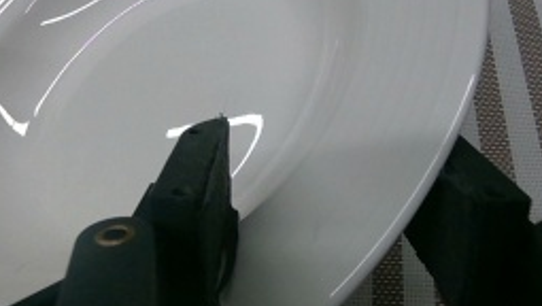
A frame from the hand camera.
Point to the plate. (196, 30)
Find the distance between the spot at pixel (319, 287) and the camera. The camera sees the spot at pixel (319, 287) at a depth of 0.074 m.
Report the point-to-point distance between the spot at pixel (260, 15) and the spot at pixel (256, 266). The estimated distance from the spot at pixel (256, 266) to the spot at pixel (260, 15) is 0.104 m.
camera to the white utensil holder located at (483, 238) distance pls I don't see any white utensil holder in this image.
